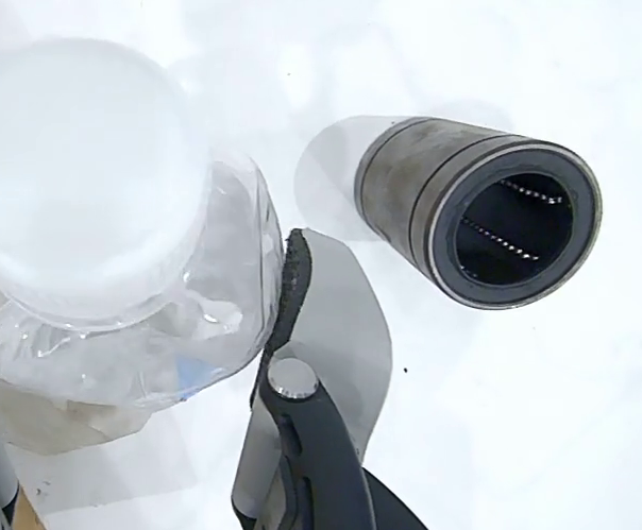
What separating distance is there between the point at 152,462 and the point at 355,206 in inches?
6.39

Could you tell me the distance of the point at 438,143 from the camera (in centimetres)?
18.3

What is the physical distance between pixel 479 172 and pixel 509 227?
0.039m

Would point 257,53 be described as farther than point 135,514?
No

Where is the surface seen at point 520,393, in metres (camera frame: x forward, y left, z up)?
(0.287, -0.096, -0.065)

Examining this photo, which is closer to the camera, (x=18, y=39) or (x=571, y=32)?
(x=18, y=39)

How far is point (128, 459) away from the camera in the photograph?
246mm

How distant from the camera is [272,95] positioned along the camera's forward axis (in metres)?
0.204

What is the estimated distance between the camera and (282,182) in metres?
0.217

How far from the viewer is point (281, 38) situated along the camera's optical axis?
197 millimetres

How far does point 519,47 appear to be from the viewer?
22.4 centimetres

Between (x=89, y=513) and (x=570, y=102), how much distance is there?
0.991 feet

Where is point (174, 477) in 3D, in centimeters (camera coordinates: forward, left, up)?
(25.6, 7.7, -11.2)

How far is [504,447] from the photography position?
298mm

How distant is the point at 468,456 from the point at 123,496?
7.25 inches

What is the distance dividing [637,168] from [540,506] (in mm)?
189

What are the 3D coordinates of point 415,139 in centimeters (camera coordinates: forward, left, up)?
(19.9, -3.2, 4.5)

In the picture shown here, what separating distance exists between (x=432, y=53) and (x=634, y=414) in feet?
0.734

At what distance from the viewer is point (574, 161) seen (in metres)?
0.162

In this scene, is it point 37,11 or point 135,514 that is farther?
point 135,514

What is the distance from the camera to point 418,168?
18.0 centimetres
